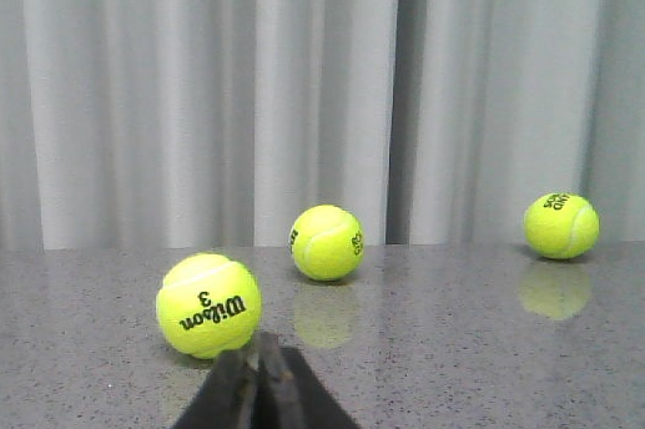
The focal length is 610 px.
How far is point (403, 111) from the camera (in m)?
0.665
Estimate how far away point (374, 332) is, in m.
0.443
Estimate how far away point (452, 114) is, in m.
0.653
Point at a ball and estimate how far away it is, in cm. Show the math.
Location: (208, 302)
Endpoints: (189, 355), (227, 258)
Apparent size = √((227 − 189)² + (355 − 258)²) = 104 px
Real size ≈ 6.5 cm
Depth = focal length × real size ÷ apparent size = 610 × 6.5 ÷ 104 = 38.1 cm
